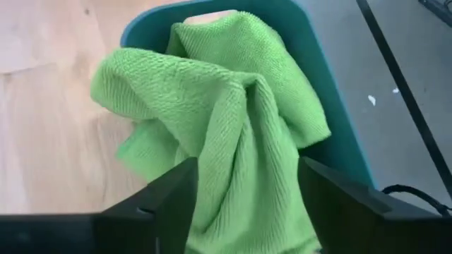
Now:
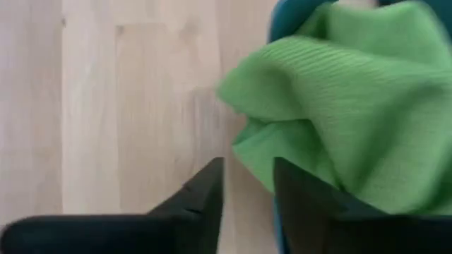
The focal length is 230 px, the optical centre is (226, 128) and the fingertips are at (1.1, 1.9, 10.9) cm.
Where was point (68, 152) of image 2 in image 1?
out of view
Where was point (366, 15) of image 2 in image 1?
[205, 27]
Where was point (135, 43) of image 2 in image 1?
[26, 87]
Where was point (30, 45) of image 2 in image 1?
out of view
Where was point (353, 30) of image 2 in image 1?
[199, 44]
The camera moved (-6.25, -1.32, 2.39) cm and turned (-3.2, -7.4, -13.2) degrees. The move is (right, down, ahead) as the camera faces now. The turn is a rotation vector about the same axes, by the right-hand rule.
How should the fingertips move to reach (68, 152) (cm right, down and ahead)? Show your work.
Match in image 1: out of view, so can't triangulate
Depth by eye: about 19.5 cm
Right of the camera: about -13.6 cm
Down from the camera: about 2.1 cm
Offset = (right, down, depth) - fingertips = (-13.6, 2.1, 19.5) - (1.1, 1.9, 10.9) = (-14.7, 0.2, 8.6) cm
Between the fingers? no
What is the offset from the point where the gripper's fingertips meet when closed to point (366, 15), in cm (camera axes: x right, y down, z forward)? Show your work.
Match in image 1: (205, 27)
Lens distortion: small
Without the rotation = (205, 27) rotated by (3.2, 7.4, 13.2) degrees = (260, 12)
Shift in x = 260 - 366 = -106 px
Pixels from centre = 260 - 226 = 34 px
Depth = (focal length * move right - pixels from centre * move ahead) / shift = (230 * (-6.25) - 34 * 2.39) / (-106) = (-1437.5 - 81.26) / (-106) = -1518.76 / (-106) = 14.3 cm
Right of the camera: about 8.8 cm
Down from the camera: about -7.2 cm
Offset = (right, down, depth) - fingertips = (8.8, -7.2, 14.3) - (1.1, 1.9, 10.9) = (7.7, -9.1, 3.4) cm
Between the fingers? no
